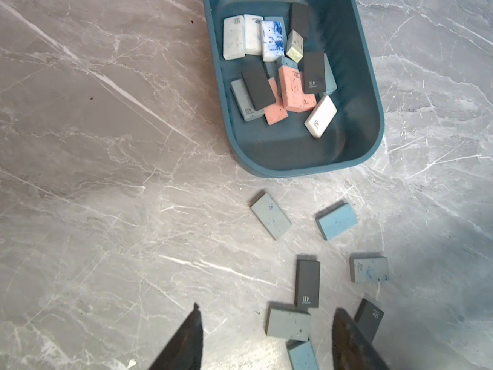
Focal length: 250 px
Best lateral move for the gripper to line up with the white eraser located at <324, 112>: right.
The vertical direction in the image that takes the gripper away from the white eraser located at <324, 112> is down.
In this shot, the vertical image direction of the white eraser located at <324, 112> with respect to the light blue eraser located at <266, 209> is up.
